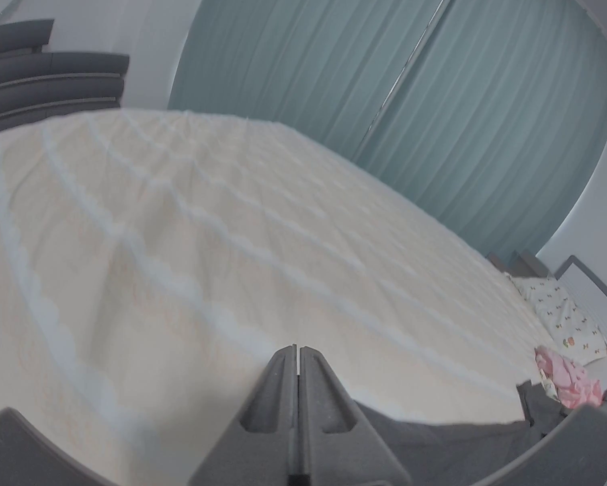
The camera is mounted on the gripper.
in the picture how much farther away point (365, 198) is than point (268, 324)
A. 1.69 m B. 3.47 m C. 0.40 m D. 0.82 m
C
Point (284, 298) to point (183, 72), how far?
A. 1.36 m B. 0.88 m C. 2.12 m
C
Point (234, 399) and point (365, 198): distance?
A. 0.31 m B. 0.52 m C. 0.88 m
B
Estimate how far from the lens point (288, 269) is.
A. 0.07 m B. 0.19 m C. 0.12 m
B
Estimate how far from the lens point (284, 298) is.
A. 0.35 m B. 0.16 m C. 0.78 m
B
Under 0.55 m from the camera, point (183, 72)?
A. Yes B. No
B
